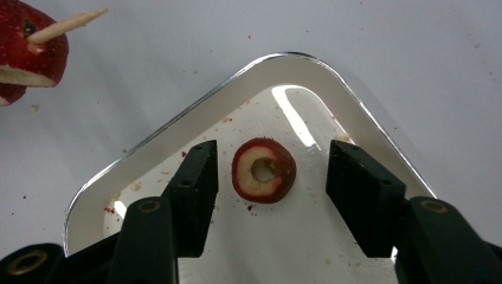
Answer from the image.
<question>Relative to the tray at 283,241, is the fruit at 264,165 up or down in the image?
1) down
2) up</question>
<answer>2</answer>
<question>Compared with 0.06 m, is the fruit at 264,165 narrower?
1) Yes
2) No</question>
<answer>1</answer>
